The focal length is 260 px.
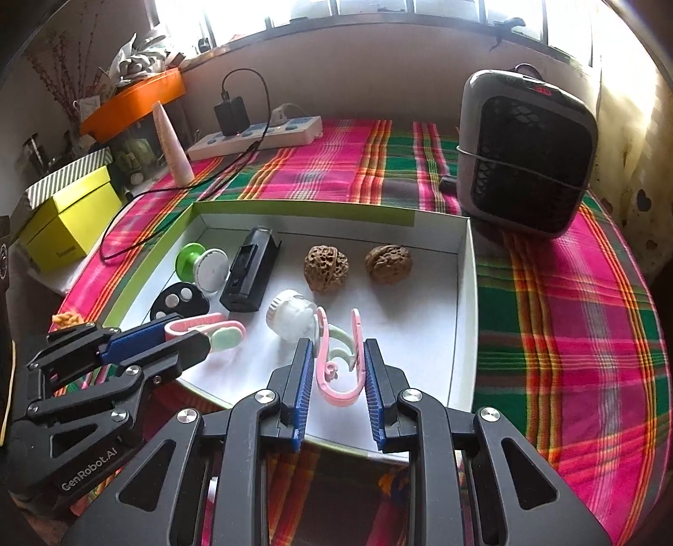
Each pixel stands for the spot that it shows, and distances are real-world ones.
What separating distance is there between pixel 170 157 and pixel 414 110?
1.397 ft

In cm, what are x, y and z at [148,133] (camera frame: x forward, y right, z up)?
(37.1, -38.9, 31.3)

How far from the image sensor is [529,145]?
123mm

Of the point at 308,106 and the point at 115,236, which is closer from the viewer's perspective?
the point at 115,236

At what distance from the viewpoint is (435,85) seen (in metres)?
0.341

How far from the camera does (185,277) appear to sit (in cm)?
17.4

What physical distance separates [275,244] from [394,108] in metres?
0.395

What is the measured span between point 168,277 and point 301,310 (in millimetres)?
148

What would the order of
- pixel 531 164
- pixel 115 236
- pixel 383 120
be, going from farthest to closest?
pixel 383 120 > pixel 115 236 > pixel 531 164

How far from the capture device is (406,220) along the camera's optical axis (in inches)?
6.59

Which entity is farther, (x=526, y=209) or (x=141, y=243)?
(x=141, y=243)

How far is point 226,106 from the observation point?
33.0 cm

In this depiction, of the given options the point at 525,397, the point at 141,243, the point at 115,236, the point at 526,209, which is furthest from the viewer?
the point at 115,236

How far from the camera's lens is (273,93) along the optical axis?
1.372 feet

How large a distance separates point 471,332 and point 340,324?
0.253 feet

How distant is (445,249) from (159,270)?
0.767 ft

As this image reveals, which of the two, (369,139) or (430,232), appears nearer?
(430,232)

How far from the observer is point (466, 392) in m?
0.094

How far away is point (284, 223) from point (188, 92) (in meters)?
0.542

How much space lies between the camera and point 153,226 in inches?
10.75

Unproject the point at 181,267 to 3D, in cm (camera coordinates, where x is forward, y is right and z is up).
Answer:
(17.3, -11.6, 1.1)

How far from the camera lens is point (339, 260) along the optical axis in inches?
6.28

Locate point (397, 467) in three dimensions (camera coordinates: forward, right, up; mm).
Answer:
(102, 31, -92)
